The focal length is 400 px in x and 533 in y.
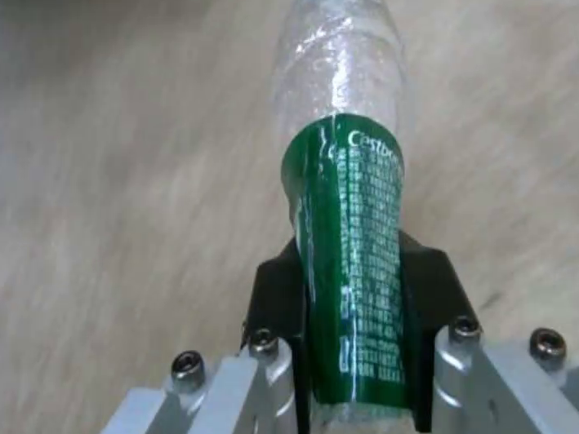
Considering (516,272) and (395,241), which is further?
(516,272)

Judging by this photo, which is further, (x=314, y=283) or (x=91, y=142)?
(x=91, y=142)

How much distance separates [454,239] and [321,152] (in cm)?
16.8

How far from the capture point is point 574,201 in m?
0.26

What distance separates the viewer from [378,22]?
0.13m

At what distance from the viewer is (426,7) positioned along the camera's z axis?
36.1 cm

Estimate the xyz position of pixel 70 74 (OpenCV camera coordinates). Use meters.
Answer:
(-0.173, -0.085, 0.329)

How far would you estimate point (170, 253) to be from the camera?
25.2 centimetres

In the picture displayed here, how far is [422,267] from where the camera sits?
10.8cm

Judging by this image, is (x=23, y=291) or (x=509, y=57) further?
(x=509, y=57)

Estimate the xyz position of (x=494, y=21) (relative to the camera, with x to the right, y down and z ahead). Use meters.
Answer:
(0.187, -0.134, 0.351)

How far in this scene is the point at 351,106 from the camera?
0.387ft

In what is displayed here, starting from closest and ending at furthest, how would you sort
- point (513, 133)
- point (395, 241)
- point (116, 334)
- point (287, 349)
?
point (287, 349) < point (395, 241) < point (116, 334) < point (513, 133)

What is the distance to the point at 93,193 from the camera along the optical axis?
274mm

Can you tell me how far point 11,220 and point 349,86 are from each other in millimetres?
244

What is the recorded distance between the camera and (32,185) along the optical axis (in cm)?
27.8

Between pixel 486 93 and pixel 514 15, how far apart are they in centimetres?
9.4

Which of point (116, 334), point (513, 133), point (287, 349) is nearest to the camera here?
point (287, 349)

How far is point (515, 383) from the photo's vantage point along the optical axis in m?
0.07

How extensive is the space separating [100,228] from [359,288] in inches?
8.27

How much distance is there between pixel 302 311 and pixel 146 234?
183 mm

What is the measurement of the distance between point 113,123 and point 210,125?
71mm

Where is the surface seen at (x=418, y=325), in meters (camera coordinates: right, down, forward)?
(0.030, 0.019, 0.093)
